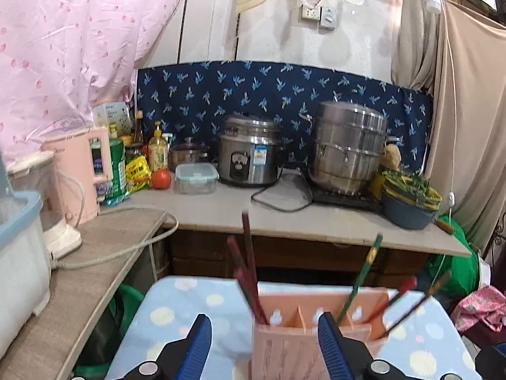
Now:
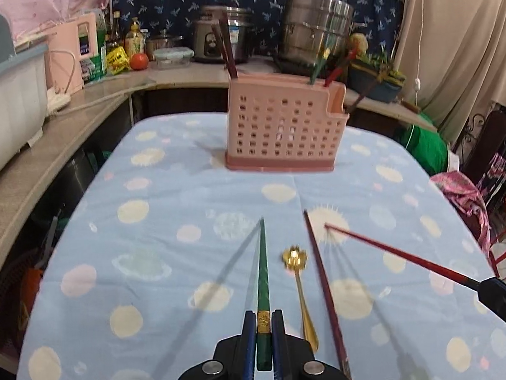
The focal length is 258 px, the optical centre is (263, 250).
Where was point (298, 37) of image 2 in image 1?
[330, 161]
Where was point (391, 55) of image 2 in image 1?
[423, 162]
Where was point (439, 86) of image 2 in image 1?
[470, 187]
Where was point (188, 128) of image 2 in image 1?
[210, 311]
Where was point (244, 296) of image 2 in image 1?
out of view
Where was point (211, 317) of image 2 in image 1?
out of view
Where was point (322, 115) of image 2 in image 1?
hidden
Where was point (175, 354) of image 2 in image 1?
out of view
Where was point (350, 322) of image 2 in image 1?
out of view
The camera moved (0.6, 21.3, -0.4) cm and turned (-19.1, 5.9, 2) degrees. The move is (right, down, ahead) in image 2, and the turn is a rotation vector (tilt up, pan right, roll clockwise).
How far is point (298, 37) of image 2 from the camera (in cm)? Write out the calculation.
In image 1: (330, 161)
Lens distortion: too large to triangulate
Depth ≈ 70.0 cm
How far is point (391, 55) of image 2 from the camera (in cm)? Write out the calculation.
In image 1: (423, 162)
Lens distortion: too large to triangulate
Depth ≈ 89.7 cm
